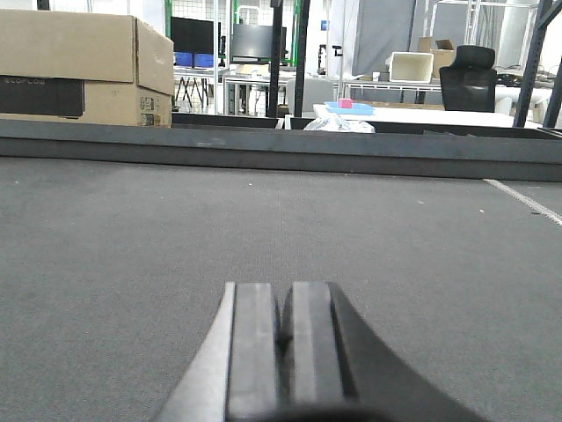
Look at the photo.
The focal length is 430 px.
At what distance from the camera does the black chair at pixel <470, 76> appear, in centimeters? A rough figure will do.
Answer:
268
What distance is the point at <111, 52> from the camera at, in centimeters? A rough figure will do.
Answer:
87
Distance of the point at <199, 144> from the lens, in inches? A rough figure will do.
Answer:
35
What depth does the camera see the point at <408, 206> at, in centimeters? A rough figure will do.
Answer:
73
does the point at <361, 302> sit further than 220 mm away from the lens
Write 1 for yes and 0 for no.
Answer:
1
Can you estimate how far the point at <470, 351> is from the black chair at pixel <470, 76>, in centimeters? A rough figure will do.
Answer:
268
